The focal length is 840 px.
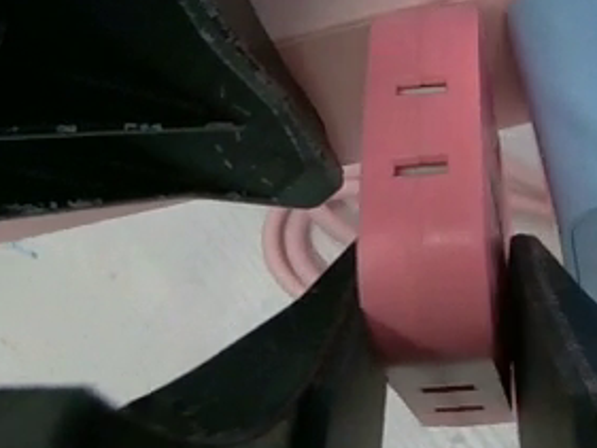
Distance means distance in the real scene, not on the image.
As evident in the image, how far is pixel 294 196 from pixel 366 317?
0.061 metres

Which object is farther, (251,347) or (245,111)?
(245,111)

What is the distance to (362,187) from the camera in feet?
0.390

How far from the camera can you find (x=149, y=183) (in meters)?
0.155

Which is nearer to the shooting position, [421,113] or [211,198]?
[421,113]

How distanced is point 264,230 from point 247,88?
0.191 metres

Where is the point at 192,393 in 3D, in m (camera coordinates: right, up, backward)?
(-0.010, -0.016, -0.084)

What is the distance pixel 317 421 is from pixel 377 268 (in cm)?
4.0

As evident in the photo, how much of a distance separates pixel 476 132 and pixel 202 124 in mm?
47

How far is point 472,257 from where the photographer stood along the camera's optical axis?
111 millimetres

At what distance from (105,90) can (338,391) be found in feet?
0.214

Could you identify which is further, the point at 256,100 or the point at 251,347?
the point at 256,100

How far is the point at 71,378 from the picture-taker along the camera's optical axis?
0.352m

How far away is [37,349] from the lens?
35.9cm

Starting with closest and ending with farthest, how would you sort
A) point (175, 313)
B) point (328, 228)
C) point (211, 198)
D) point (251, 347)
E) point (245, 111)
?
point (251, 347), point (245, 111), point (211, 198), point (328, 228), point (175, 313)

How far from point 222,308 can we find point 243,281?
0.013 meters

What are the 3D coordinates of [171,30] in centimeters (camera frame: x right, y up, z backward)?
(-1.8, 2.7, -12.1)

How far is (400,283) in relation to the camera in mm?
113

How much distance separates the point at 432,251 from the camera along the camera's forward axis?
11.2 cm

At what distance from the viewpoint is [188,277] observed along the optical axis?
13.32 inches

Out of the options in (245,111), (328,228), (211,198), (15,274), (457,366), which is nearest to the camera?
(457,366)

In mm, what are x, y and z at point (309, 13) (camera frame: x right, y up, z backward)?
(2, 35, -138)

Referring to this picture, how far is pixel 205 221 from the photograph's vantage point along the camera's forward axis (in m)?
0.338
